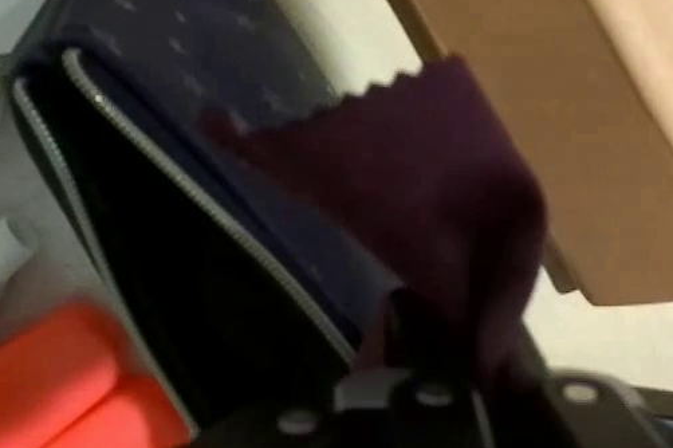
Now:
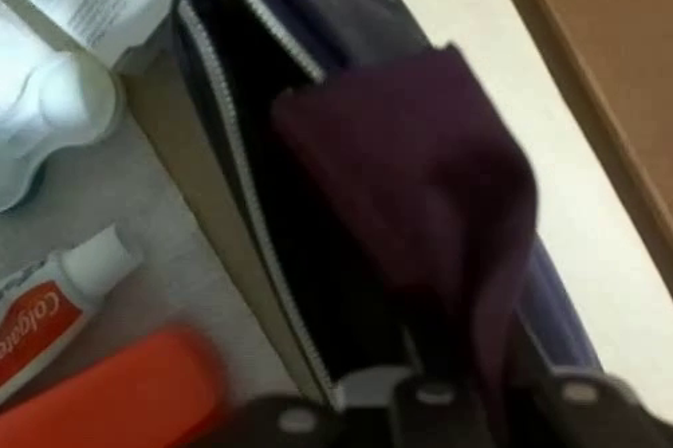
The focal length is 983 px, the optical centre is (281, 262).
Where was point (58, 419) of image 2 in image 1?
out of view
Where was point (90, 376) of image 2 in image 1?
out of view
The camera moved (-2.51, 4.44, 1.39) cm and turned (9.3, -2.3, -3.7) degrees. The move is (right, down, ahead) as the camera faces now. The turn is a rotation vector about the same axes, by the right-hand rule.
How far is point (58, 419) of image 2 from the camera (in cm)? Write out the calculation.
In image 1: out of view, so can't triangulate
Depth ~ 32.1 cm
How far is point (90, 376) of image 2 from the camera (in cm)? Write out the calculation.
In image 1: out of view, so can't triangulate
Depth ~ 32.0 cm
